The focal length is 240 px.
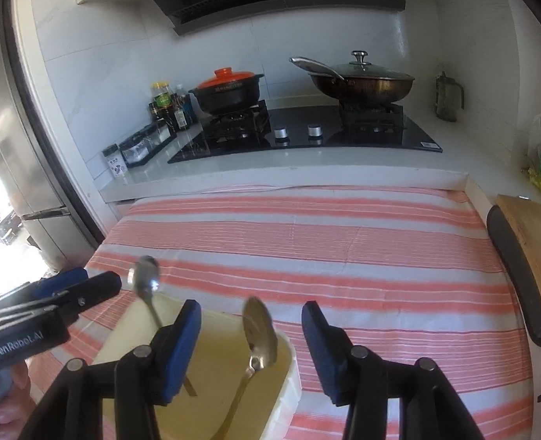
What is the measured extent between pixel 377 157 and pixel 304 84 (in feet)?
1.907

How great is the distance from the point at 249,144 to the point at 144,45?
2.574ft

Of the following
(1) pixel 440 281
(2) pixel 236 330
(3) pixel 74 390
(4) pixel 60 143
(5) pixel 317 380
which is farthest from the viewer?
(4) pixel 60 143

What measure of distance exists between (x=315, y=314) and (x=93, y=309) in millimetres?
431

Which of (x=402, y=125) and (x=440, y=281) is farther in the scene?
(x=402, y=125)

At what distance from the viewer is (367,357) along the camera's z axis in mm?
73

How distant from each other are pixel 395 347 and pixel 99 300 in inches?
11.69

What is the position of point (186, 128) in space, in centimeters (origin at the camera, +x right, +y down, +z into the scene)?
(-35.3, -40.3, 94.1)

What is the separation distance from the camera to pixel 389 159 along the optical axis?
0.465 m

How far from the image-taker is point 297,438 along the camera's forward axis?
6.65 inches

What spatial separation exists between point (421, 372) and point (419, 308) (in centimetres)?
24.6

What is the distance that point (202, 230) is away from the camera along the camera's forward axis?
0.458 metres

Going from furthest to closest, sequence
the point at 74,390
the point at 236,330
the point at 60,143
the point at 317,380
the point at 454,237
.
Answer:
the point at 60,143 → the point at 454,237 → the point at 317,380 → the point at 236,330 → the point at 74,390

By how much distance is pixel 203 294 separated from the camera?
338 millimetres

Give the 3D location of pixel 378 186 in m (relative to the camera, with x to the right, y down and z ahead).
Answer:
(0.229, -0.073, 0.471)

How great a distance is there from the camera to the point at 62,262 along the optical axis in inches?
40.49

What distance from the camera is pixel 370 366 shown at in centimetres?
6.8

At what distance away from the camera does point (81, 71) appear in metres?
0.488

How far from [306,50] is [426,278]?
898 mm

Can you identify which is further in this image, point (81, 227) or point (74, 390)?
point (81, 227)

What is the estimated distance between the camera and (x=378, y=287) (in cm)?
29.8

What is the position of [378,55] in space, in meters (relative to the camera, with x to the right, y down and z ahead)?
(0.436, -0.652, 0.714)

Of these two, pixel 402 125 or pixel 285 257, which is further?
pixel 402 125
